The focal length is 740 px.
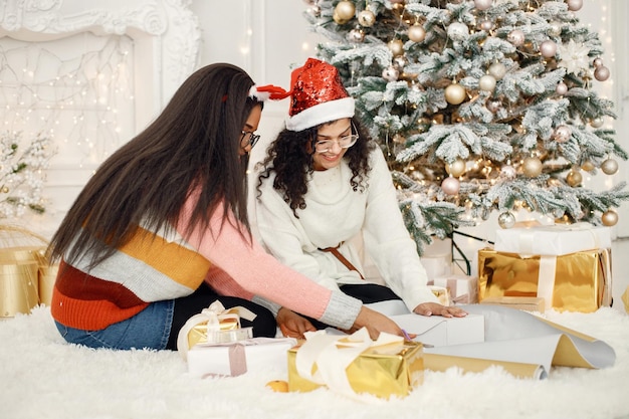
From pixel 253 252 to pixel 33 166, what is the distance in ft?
6.40

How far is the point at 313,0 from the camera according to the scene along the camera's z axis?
3115 millimetres

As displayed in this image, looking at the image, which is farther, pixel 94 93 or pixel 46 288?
pixel 94 93

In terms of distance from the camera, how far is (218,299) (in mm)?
1997

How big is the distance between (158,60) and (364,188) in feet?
5.49

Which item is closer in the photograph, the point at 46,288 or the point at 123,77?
the point at 46,288

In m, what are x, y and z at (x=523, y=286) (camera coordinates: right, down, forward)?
(0.74, 0.27, 2.60)

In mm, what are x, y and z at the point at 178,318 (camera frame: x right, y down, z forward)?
(-349, 278, 1887)

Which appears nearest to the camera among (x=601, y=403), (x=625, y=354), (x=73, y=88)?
(x=601, y=403)

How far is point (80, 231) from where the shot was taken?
178 cm

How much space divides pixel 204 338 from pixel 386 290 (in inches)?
26.9

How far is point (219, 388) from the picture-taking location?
1.53 meters

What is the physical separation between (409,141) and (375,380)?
1584 mm

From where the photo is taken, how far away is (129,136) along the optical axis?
3672mm

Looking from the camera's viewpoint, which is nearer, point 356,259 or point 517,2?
point 356,259

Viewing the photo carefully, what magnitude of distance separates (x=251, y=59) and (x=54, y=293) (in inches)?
90.7

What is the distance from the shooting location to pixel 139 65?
143 inches

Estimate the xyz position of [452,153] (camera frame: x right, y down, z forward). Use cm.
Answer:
(50, -21, 269)

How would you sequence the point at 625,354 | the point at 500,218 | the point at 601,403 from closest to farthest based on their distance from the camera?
the point at 601,403 → the point at 625,354 → the point at 500,218

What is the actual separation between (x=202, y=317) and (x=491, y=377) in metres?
0.70

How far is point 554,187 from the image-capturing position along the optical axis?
9.65 feet

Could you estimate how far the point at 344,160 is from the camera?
7.48 feet

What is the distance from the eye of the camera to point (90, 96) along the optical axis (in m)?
3.54
